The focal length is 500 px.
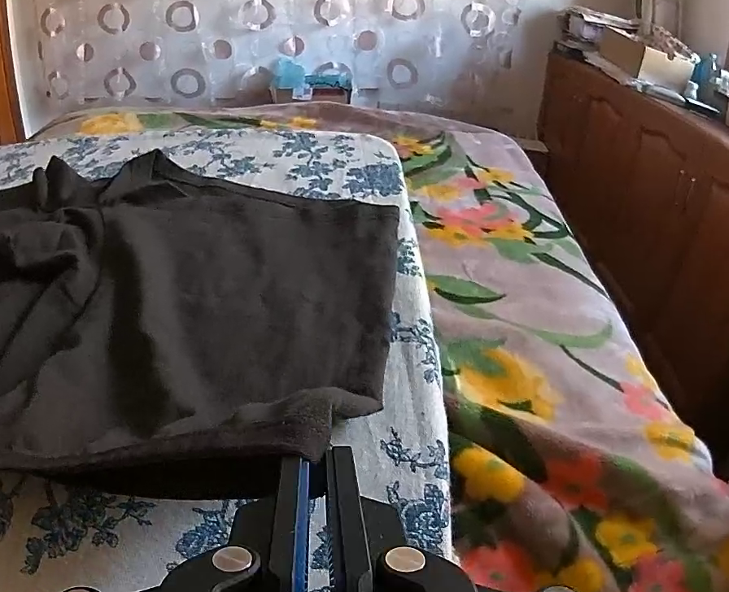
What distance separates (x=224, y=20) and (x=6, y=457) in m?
2.093

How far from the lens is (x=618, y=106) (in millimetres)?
1456

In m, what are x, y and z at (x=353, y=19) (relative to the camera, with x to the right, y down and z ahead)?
(-0.021, -1.144, 1.856)

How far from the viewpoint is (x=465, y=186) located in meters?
1.083

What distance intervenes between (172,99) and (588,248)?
1.799m

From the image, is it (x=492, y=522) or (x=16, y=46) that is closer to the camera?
(x=492, y=522)

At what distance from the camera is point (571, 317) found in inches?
29.39

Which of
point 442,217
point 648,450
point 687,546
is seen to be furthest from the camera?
point 442,217

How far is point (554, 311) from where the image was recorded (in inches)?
29.65

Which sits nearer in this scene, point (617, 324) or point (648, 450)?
point (648, 450)

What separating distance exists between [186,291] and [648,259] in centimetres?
146.3

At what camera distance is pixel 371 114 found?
140.6 cm

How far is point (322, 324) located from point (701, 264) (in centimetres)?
125.4

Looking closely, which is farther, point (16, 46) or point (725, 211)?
point (16, 46)

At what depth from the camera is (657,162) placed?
127.8cm

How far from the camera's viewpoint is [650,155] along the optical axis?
1.315 meters

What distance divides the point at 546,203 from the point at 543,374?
1.880ft

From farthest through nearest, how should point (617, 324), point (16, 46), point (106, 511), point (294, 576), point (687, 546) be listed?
point (16, 46) → point (617, 324) → point (687, 546) → point (106, 511) → point (294, 576)

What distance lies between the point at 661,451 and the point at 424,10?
1882 mm

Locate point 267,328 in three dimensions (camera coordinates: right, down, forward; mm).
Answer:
(-48, 16, 245)

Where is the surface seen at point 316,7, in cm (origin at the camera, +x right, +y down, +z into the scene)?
(-16.7, -119.0, 181.6)

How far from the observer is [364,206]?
1.176 ft

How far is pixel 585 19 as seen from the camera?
1.653 metres
